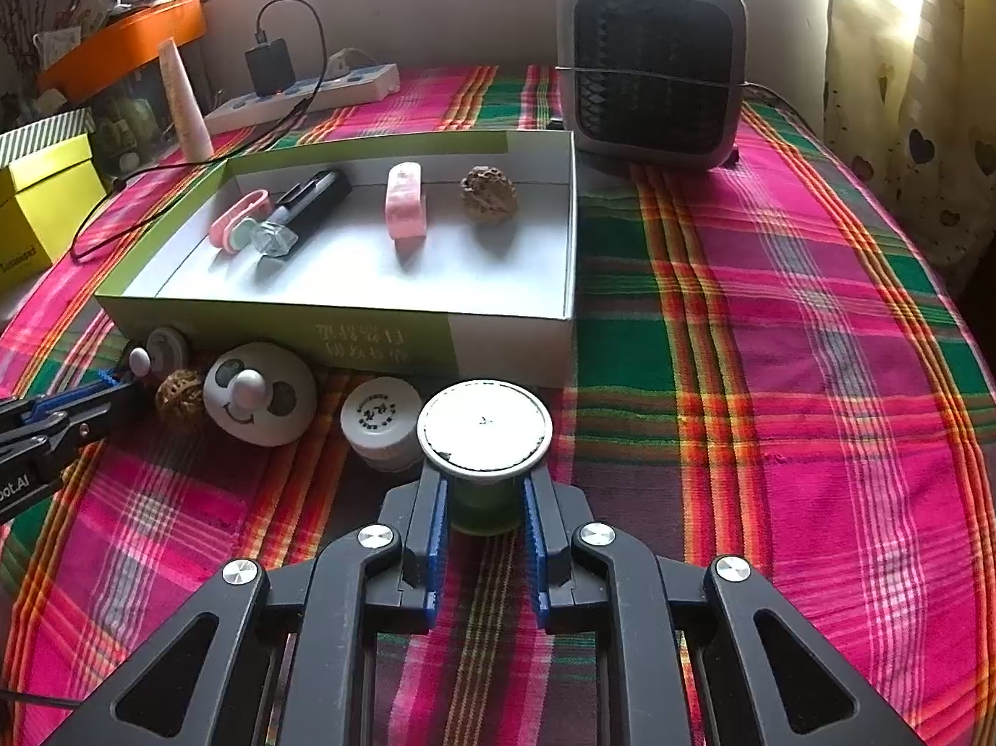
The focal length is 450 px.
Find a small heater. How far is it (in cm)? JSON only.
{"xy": [653, 37], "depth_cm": 19.5}
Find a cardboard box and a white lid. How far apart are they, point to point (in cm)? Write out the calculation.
Cardboard box: pixel (380, 311), depth ≈ 14.0 cm
White lid: pixel (484, 429), depth ≈ 11.0 cm
Offset across the image ≈ 4.5 cm
Depth offset = 14.0 - 11.0 = 3.0 cm
Total distance = sqrt(offset across the image^2 + depth offset^2) = sqrt(4.5^2 + 3.0^2) = 5.4 cm
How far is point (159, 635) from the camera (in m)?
0.046
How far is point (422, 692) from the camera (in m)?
0.092
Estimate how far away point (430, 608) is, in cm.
6.6
